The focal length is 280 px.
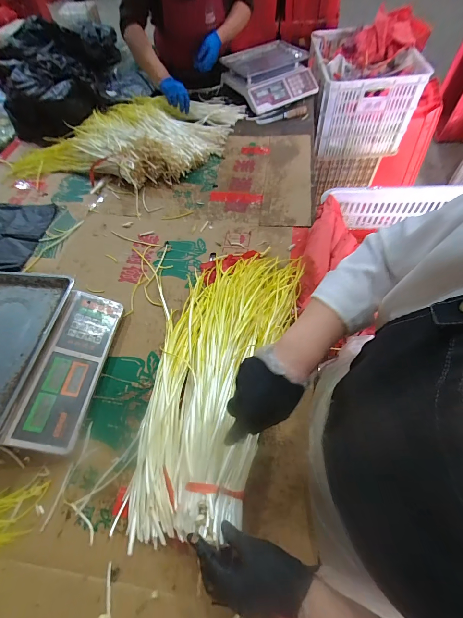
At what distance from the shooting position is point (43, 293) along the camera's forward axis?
619 millimetres

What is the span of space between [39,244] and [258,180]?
0.751 m

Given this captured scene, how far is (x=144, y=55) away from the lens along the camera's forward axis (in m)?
0.982

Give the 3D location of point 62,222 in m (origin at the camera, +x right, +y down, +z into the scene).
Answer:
(-0.549, -0.281, 0.905)

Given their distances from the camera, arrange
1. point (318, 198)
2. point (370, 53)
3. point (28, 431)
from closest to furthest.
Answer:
point (28, 431) → point (370, 53) → point (318, 198)

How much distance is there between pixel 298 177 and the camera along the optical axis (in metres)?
0.976

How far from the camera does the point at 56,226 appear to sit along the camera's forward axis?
89.5cm

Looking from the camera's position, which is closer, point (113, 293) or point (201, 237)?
point (113, 293)

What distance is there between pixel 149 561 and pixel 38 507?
21.8 cm

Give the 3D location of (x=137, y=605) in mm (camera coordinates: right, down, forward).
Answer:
(-141, 443, 416)

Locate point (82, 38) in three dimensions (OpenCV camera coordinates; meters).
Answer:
(-0.694, -1.261, 1.298)

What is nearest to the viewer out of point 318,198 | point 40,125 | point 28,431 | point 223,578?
point 223,578

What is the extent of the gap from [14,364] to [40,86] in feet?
3.529

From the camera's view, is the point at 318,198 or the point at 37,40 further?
the point at 318,198

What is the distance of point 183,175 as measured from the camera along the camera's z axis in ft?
3.332

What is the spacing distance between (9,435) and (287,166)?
3.641 ft

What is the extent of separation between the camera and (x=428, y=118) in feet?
5.627

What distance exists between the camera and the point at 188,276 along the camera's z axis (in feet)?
2.448

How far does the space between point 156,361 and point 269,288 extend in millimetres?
314

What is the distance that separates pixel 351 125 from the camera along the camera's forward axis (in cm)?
136.0

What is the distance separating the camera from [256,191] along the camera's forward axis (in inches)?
37.98

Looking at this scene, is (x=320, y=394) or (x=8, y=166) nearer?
(x=320, y=394)

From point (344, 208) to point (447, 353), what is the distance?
0.749 m
